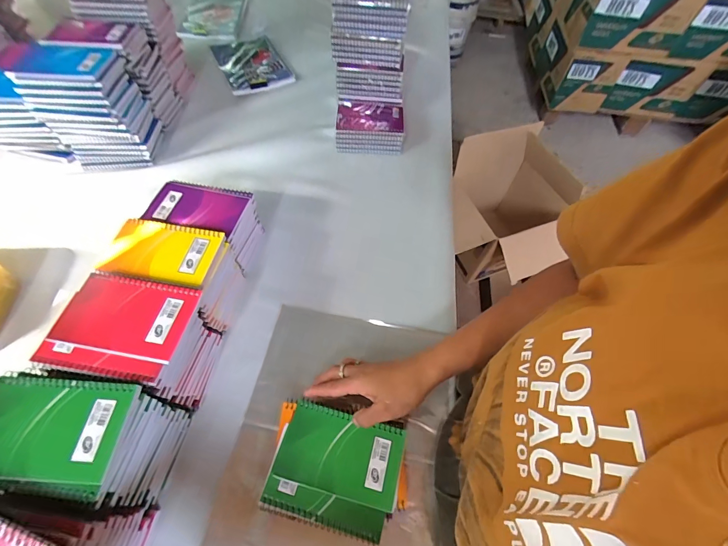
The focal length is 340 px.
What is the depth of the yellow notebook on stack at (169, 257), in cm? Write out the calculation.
Opposite edges: (112, 244), (218, 261)
True size ≈ 13.3 cm
Apparent size = √((218 − 112)² + (261 − 244)²) = 107 px
Depth = focal length × true size / apparent size = 340 × 13.3 / 107 = 42.3 cm
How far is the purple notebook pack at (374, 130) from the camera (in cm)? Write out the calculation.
Opposite edges: (335, 127), (404, 127)
True size ≈ 14.3 cm
Apparent size = 404 − 335 = 69 px
Depth = focal length × true size / apparent size = 340 × 14.3 / 69 = 70.5 cm
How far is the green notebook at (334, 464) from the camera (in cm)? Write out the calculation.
Opposite edges: (270, 467), (405, 493)
True size ≈ 15.3 cm
Apparent size = √((405 − 270)² + (493 − 467)²) = 137 px
Depth = focal length × true size / apparent size = 340 × 15.3 / 137 = 38.0 cm
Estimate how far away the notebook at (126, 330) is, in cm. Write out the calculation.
Opposite edges: (60, 314), (196, 343)
True size ≈ 14.6 cm
Apparent size = √((196 − 60)² + (343 − 314)²) = 139 px
Depth = focal length × true size / apparent size = 340 × 14.6 / 139 = 35.7 cm
